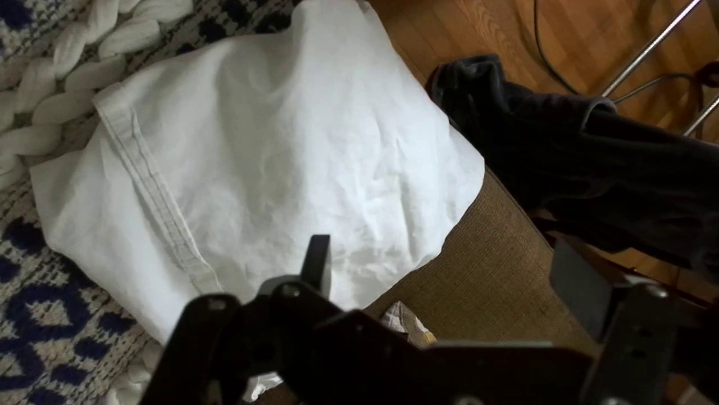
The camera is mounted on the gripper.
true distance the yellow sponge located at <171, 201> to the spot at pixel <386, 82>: No yellow sponge visible.
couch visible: YES.
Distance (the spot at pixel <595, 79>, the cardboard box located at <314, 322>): Not visible.
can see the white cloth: YES.
